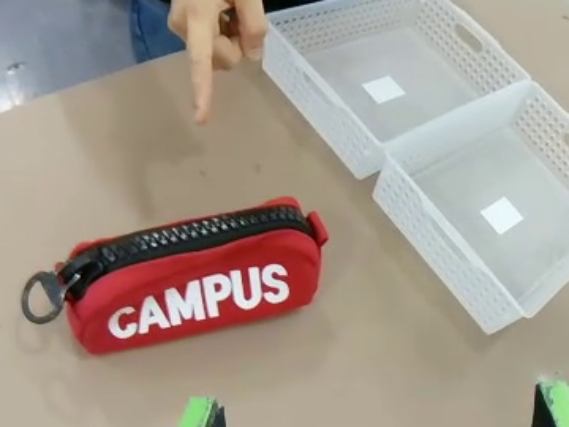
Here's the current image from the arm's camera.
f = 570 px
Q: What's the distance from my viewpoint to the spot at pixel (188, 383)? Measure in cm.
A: Around 45.4 centimetres.
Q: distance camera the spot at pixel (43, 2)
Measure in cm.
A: Around 193.9 centimetres.
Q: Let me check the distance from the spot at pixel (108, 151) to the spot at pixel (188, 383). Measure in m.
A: Around 0.249 metres.
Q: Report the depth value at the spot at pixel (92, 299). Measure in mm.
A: Around 396 millimetres.
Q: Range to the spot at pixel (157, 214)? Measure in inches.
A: Around 21.0 inches.
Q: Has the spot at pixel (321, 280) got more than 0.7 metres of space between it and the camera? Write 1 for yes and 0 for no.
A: 0
